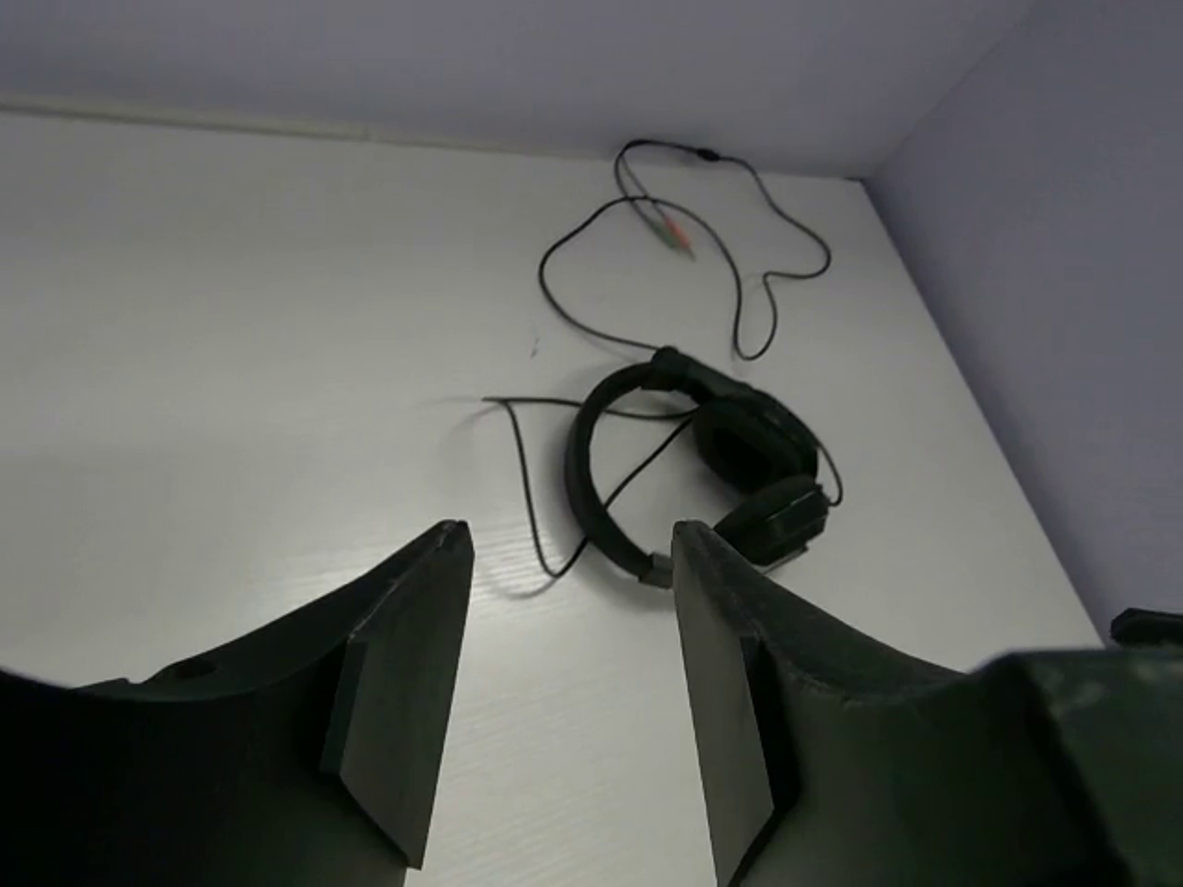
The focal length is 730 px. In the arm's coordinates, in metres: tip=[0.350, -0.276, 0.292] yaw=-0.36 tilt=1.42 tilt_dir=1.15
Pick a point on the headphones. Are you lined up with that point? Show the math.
Headphones: at (749, 438)
Where the gripper would land, going straight down: (375, 730)
Error right in the image ≈ 0.210 m
Error up in the image ≈ 0.189 m
Image right, in the arm's axes = (cos(yaw), sin(yaw)) = (cos(-0.36), sin(-0.36)) = (0.936, -0.352)
Image up, in the arm's axes = (-sin(yaw), cos(yaw)) = (0.352, 0.936)
Move = error right × image right + error up × image up = 0.210 × (0.936, -0.352) + 0.189 × (0.352, 0.936) = (0.263, 0.103) m
Target = tip + move = (0.350, -0.276) + (0.263, 0.103) = (0.613, -0.173) m
Distance to move = √(0.263² + 0.103²) = 0.282 m
Lined up (within 0.02 m)? 0.282 ≥ 0.02, so no
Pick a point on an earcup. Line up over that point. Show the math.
Earcup: at (773, 525)
Where the gripper would land, going straight down: (375, 730)
Error right in the image ≈ 0.215 m
Error up in the image ≈ 0.124 m
Image right, in the arm's axes = (cos(yaw), sin(yaw)) = (cos(-0.36), sin(-0.36)) = (0.936, -0.352)
Image up, in the arm's axes = (-sin(yaw), cos(yaw)) = (0.352, 0.936)
Move = error right × image right + error up × image up = 0.215 × (0.936, -0.352) + 0.124 × (0.352, 0.936) = (0.245, 0.040) m
Target = tip + move = (0.350, -0.276) + (0.245, 0.040) = (0.595, -0.236) m
Distance to move = √(0.245² + 0.040²) = 0.248 m
Lined up before the move (within 0.02 m)? 0.248 ≥ 0.02, so no
